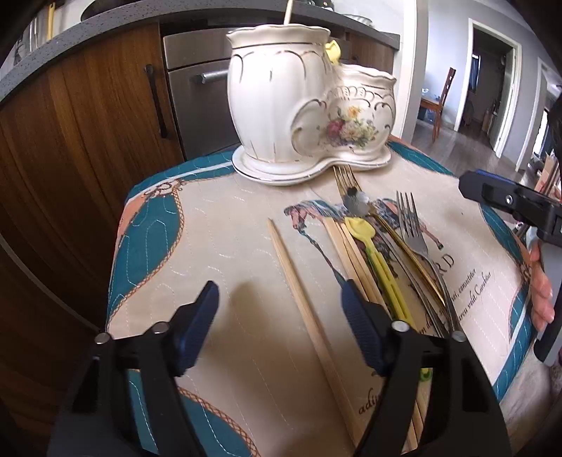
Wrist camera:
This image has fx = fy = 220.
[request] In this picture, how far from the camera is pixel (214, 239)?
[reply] In camera coordinates, pixel (214, 239) has a depth of 16.8 cm.
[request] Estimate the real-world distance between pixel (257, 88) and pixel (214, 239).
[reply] Straight-line distance, pixel (257, 88) to pixel (214, 239): 12.1 cm.
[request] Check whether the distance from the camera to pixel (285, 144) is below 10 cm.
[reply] no
